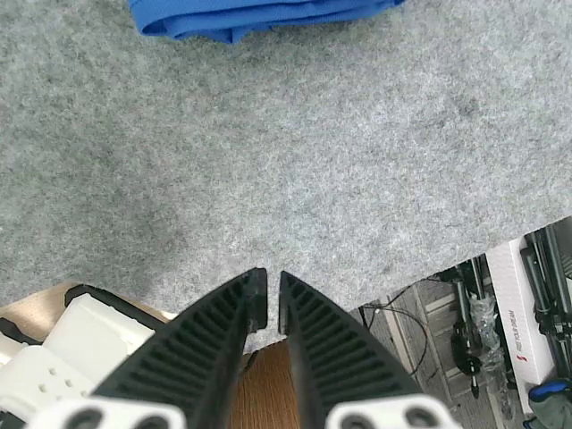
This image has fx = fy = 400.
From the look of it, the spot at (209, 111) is 22.6 cm from the camera.
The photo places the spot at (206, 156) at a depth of 23.3 cm.
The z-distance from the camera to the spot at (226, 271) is 25.4 cm.
